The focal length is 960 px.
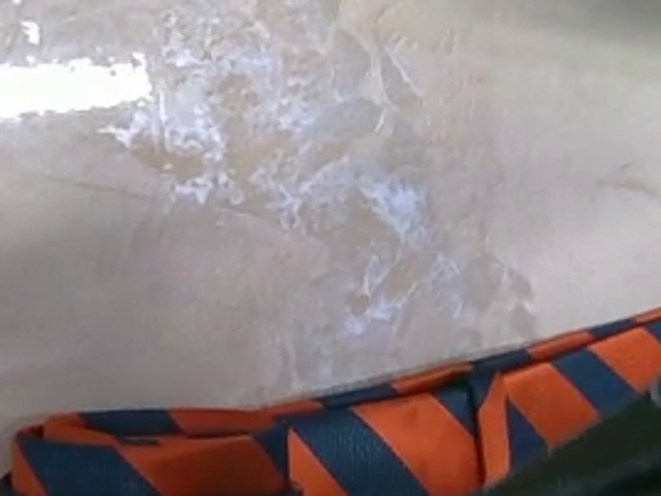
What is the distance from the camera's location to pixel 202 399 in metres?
0.250

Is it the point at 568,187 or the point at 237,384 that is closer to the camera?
the point at 237,384

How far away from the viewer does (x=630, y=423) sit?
15.0 centimetres

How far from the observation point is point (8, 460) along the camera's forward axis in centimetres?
21.6

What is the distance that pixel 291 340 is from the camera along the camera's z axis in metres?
0.269

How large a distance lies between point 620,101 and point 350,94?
0.124 m

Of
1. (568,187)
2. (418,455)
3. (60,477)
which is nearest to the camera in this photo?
(60,477)

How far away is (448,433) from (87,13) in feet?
0.514

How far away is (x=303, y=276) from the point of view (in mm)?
272

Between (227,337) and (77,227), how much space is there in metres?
0.052

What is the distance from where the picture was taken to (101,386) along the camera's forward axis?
0.232 meters

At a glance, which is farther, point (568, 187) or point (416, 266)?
point (568, 187)

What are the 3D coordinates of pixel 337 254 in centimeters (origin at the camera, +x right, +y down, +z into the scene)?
(0.2, 0.2, 27.9)

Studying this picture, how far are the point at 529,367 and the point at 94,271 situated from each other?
155mm

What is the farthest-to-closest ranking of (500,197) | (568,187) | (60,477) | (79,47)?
(568,187) → (500,197) → (79,47) → (60,477)

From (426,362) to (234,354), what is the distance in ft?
0.236

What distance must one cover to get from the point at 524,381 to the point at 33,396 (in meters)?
0.162

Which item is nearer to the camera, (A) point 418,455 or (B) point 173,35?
(B) point 173,35

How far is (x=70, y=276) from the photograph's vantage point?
8.92 inches

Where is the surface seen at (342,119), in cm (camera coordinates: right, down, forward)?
(0.3, -3.6, 28.0)

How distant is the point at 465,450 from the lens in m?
0.293

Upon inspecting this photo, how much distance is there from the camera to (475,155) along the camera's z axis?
1.030 feet

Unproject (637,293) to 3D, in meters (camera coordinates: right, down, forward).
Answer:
(0.112, 0.018, 0.370)
